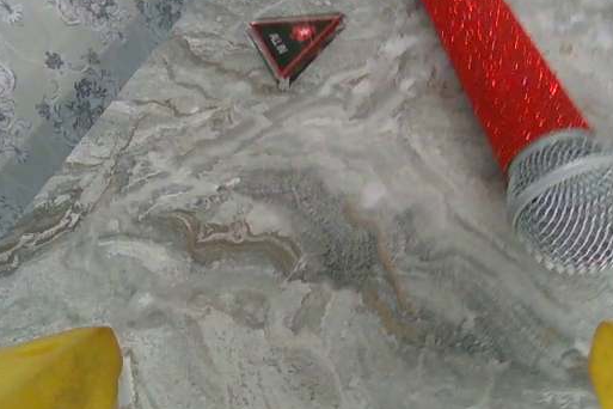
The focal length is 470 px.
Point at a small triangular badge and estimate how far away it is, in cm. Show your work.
Location: (287, 42)
Opposite edges: (263, 58), (334, 13)
Apparent size = √((334 − 263)² + (58 − 13)²) = 84 px
Real size ≈ 5.5 cm
Distance from the camera = focal length × real size ÷ apparent size = 470 × 5.5 ÷ 84 = 30.8 cm
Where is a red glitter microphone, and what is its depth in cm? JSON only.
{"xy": [582, 207], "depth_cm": 16.0}
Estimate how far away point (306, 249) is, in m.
0.21
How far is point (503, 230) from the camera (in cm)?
20.5
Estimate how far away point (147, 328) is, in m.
0.20
